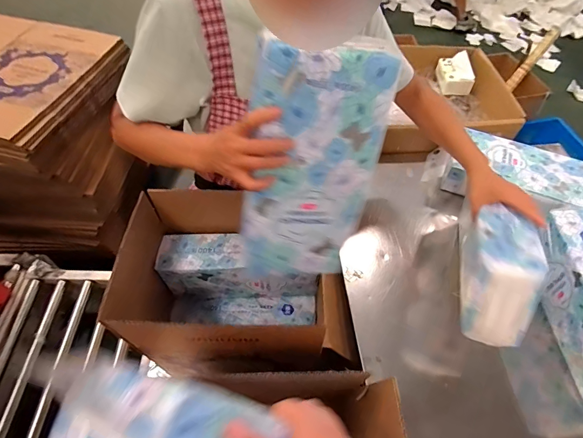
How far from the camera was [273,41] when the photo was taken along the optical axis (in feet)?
1.258

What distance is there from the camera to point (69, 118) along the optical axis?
1197 millimetres

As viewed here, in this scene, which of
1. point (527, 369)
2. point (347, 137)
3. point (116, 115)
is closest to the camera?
point (347, 137)

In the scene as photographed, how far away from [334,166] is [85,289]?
0.949 meters

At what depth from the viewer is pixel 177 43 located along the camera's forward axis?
49.9 centimetres

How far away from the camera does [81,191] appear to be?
1.239 meters

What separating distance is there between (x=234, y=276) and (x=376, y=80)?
19.76 inches

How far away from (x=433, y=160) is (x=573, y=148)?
100.9 centimetres

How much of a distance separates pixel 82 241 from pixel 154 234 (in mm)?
860

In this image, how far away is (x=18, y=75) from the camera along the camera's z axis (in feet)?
4.025

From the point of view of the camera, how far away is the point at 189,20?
1.588 feet

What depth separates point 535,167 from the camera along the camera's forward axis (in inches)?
33.06

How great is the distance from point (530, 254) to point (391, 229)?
0.359 metres

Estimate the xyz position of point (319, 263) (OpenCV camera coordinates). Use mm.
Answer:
(46, 73, 567)

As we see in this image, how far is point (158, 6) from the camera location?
48.1cm

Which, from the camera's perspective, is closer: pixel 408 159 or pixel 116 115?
pixel 116 115

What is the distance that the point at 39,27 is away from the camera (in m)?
1.395

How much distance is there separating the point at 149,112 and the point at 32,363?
2.771 ft

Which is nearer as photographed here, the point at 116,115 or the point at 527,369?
the point at 116,115

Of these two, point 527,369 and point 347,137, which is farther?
point 527,369

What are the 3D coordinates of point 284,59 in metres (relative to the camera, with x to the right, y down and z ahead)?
(-0.007, -0.170, 0.382)

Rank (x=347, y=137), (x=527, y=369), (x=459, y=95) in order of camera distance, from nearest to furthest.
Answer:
(x=347, y=137), (x=527, y=369), (x=459, y=95)

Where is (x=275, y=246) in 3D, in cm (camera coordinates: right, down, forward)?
(-2.4, 4.2, 53.1)
